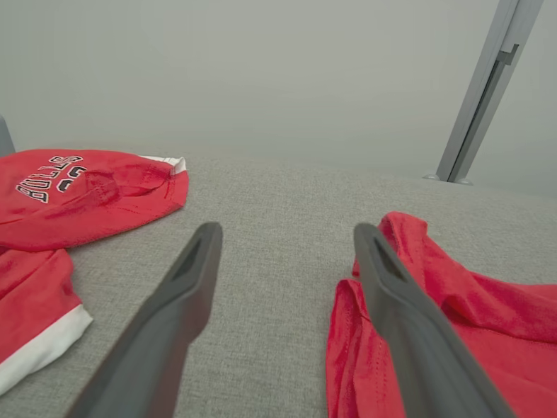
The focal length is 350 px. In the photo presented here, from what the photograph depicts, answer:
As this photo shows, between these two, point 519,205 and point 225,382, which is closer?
point 225,382

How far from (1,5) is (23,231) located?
2.226 ft

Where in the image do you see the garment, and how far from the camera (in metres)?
(554, 361), 0.192 metres

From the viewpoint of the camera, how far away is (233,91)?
2.210ft

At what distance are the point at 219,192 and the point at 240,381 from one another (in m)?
0.19

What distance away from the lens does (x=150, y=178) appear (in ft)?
1.11

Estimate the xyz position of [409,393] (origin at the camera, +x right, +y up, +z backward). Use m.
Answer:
(0.026, -0.037, -0.066)

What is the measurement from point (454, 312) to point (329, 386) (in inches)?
3.77

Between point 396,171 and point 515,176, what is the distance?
0.800 feet

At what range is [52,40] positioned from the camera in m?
0.68

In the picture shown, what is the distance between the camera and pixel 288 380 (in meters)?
0.18

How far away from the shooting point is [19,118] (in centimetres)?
79.5

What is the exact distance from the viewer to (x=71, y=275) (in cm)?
23.6

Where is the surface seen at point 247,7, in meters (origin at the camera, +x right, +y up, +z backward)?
(-0.053, 0.345, -0.591)

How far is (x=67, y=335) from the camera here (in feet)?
0.62

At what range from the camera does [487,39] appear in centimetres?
55.5

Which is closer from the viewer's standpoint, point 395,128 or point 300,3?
point 300,3

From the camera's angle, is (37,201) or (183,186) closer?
(37,201)
